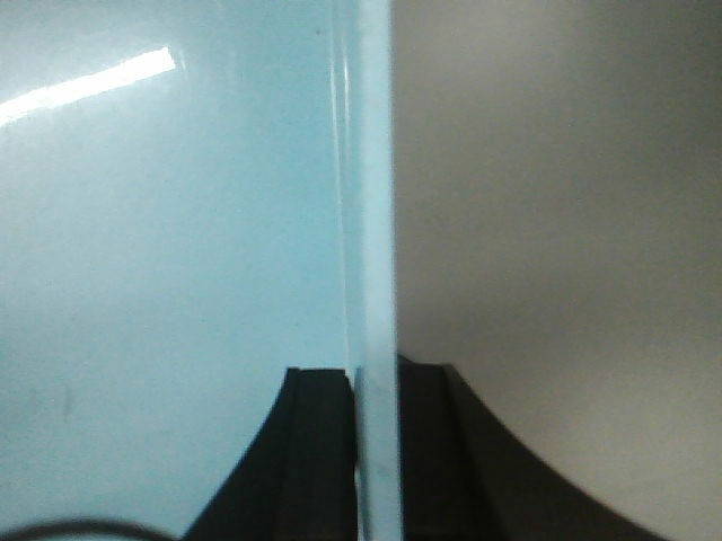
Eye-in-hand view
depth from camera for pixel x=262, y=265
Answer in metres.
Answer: I'd say 0.192 metres.
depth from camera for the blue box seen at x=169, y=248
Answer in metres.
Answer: I'd say 0.188 metres.
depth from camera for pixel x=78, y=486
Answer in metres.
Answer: I'd say 0.194 metres.
